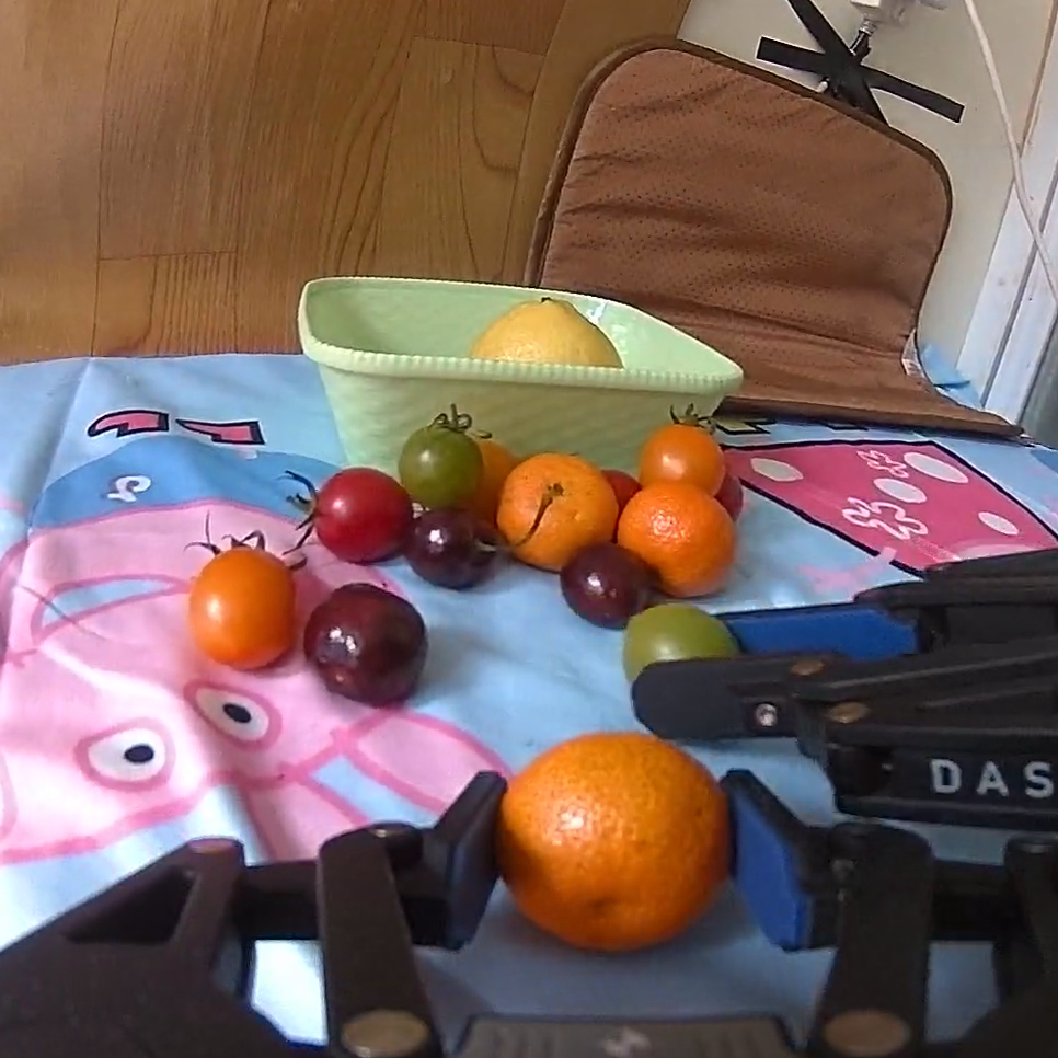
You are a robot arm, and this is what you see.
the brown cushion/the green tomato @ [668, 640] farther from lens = brown cushion
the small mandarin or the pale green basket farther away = pale green basket
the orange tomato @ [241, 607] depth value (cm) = 18
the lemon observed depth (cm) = 30
